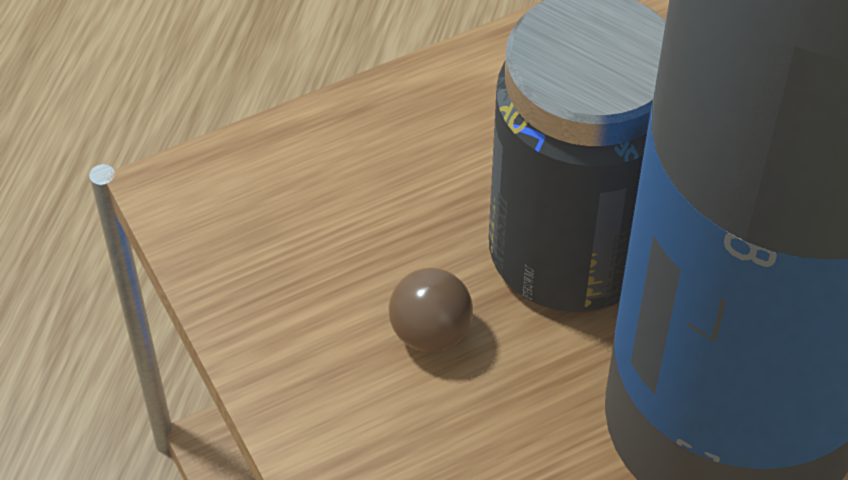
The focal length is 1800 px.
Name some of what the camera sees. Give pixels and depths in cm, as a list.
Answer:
- ball (430,310): 61.6 cm

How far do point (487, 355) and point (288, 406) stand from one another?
0.238 feet

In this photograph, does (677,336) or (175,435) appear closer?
(677,336)

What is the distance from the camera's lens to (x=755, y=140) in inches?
17.53

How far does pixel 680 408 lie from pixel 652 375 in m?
0.01

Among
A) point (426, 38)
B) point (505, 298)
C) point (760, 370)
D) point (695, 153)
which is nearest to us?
point (695, 153)

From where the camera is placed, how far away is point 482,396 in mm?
628

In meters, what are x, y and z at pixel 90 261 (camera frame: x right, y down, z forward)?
(-0.170, 0.011, 0.917)

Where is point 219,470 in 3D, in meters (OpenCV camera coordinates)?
(-0.094, 0.106, 0.829)

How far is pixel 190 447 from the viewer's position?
2.743ft

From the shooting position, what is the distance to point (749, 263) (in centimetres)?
48.3

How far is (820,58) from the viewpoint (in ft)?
1.35

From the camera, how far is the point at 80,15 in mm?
1015

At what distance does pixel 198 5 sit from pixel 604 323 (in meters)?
0.45

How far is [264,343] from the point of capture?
64.1 cm

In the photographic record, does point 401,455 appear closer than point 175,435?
Yes

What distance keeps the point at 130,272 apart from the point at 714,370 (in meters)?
0.29

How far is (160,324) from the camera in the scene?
2.937 ft
